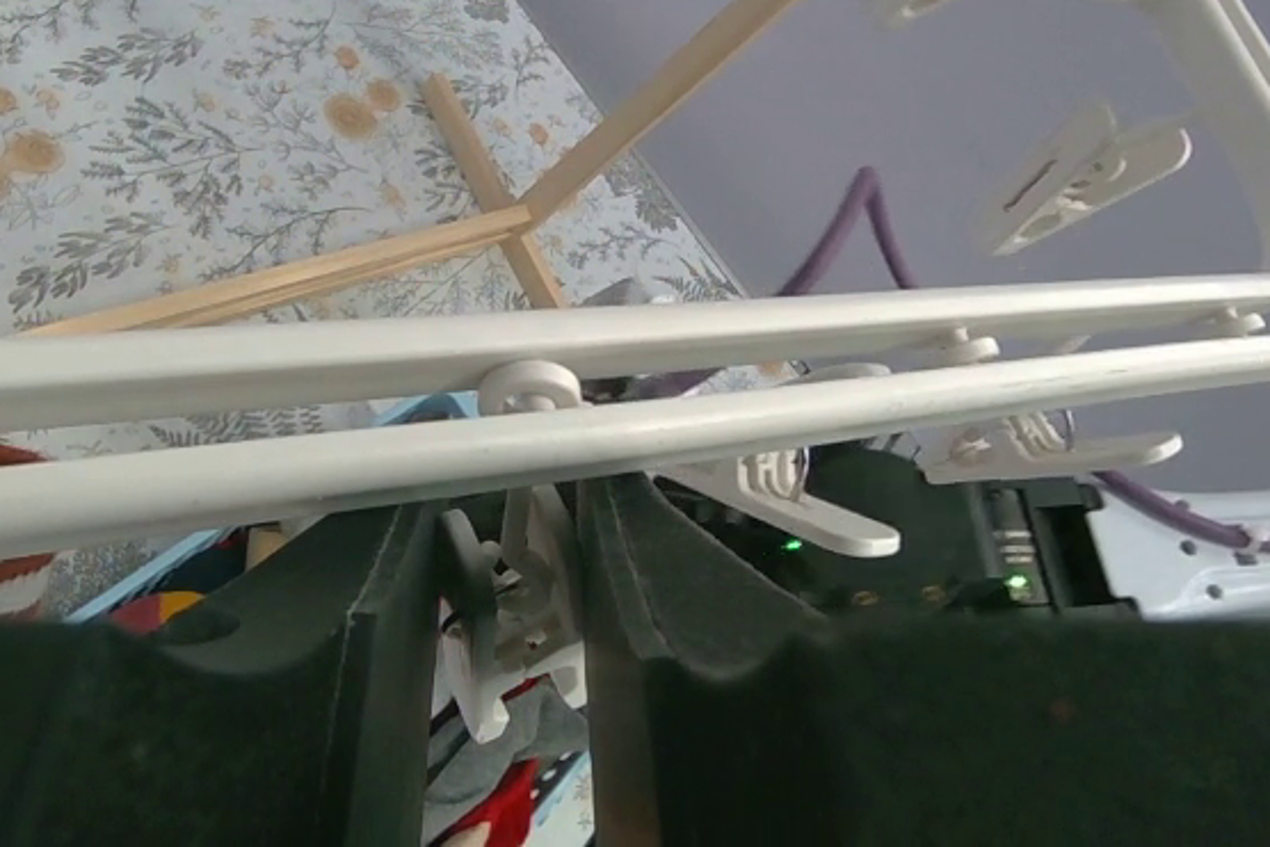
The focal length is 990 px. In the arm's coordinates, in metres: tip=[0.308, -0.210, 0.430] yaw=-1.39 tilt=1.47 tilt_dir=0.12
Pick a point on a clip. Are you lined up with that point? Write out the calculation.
Clip: pixel (537, 601)
Where the gripper would land, going straight down: (516, 432)
Gap right in the picture ≈ -0.001 m
Gap up in the picture ≈ -0.027 m
Picture right, in the arm's axes = (cos(yaw), sin(yaw)) = (cos(-1.39), sin(-1.39)) = (0.180, -0.984)
Picture up, in the arm's axes = (-sin(yaw), cos(yaw)) = (0.984, 0.180)
Move = gap right * picture right + gap up * picture up = -0.001 * (0.180, -0.984) + (-0.027) * (0.984, 0.180) = (-0.027, -0.004) m
Target = tip + move = (0.308, -0.210) + (-0.027, -0.004) = (0.281, -0.214) m
Length of the move = sqrt((-0.027)^2 + (-0.004)^2) = 0.027 m
Lined up (within 0.02 m)? 0.027 >= 0.02, so no
